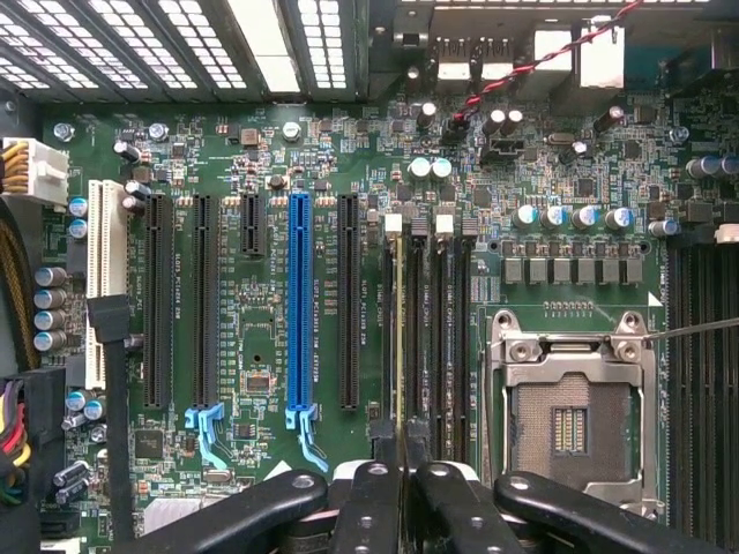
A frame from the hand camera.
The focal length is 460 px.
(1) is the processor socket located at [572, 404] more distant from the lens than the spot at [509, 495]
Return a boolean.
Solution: true
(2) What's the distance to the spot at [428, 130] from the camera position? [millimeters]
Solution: around 200 mm
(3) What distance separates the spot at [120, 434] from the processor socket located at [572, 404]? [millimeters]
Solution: around 191 mm
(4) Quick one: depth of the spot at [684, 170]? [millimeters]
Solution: around 200 mm
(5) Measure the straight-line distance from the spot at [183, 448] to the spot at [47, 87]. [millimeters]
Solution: around 161 mm
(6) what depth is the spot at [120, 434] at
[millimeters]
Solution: around 187 mm
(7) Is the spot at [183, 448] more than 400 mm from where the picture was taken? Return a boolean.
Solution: false
